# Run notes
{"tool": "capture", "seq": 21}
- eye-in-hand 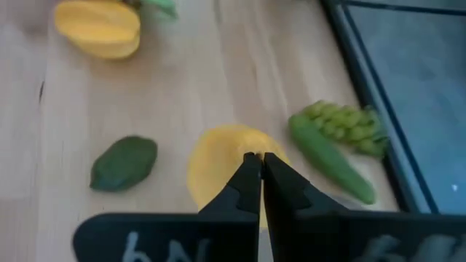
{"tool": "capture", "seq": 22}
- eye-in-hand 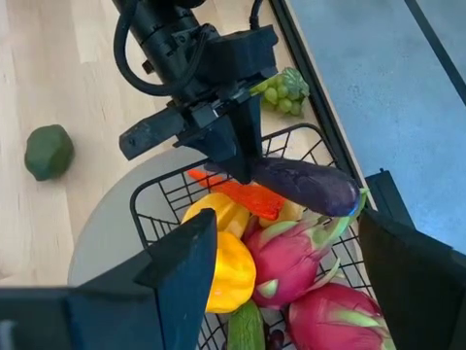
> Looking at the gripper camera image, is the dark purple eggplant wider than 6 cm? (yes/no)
no
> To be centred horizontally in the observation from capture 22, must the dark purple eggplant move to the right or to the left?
left
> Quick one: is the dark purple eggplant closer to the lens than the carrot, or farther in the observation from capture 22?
closer
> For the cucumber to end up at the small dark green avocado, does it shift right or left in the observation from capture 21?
left
